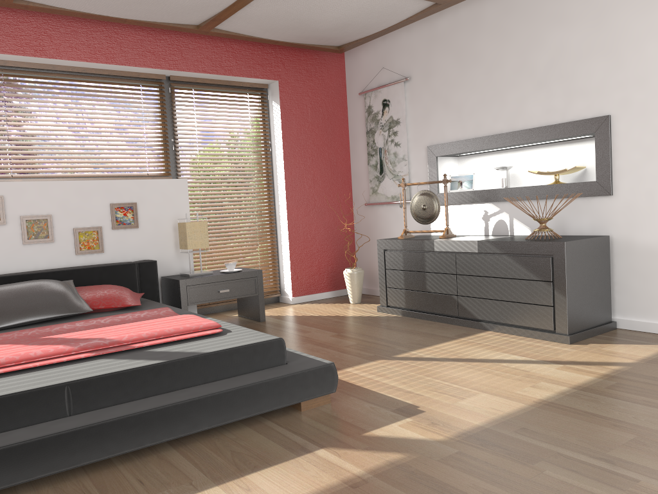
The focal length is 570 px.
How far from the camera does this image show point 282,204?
214 inches

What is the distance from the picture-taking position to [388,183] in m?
5.36

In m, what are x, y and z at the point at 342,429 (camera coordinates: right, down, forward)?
(0.05, 0.73, 2.27)

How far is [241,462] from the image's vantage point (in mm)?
2027

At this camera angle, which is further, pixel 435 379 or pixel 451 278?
pixel 451 278

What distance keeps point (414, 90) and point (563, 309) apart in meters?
2.47

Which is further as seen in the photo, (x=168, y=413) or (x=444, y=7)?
(x=444, y=7)

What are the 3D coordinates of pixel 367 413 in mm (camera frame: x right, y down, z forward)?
(166, 710, 2428)

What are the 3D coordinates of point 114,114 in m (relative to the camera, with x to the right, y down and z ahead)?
(-1.74, -1.08, 4.63)

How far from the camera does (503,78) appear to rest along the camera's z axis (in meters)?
4.25

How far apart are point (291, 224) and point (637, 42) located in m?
3.14

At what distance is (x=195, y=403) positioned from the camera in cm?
219

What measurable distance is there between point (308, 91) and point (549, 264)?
9.95 feet

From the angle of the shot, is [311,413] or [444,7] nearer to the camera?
[311,413]

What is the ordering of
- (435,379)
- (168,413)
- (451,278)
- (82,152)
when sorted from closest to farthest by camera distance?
(168,413), (435,379), (451,278), (82,152)

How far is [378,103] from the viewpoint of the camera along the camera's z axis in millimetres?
5373

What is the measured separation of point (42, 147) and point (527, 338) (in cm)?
375

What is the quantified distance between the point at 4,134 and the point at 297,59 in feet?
8.55

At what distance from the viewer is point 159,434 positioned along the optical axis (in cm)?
211

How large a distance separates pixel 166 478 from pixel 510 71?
11.8 feet

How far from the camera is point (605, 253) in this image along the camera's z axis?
3.62 meters

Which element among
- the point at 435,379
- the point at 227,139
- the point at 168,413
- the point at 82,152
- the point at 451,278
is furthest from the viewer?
the point at 227,139

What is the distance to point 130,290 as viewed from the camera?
387 centimetres
